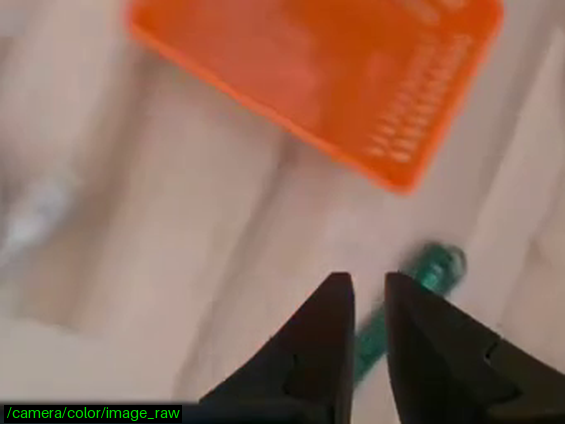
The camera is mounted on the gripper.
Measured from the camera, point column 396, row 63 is 30.7 cm away.
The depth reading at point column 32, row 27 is 26.4 cm.
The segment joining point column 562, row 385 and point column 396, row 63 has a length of 27.0 cm.
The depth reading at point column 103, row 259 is 28.5 cm.
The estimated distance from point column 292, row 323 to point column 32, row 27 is 24.3 cm.
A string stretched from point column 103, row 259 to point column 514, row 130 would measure 26.0 cm.
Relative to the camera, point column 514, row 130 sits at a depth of 33.7 cm.
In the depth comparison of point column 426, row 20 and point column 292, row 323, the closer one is point column 292, row 323.
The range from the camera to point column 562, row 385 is 6.1 cm.
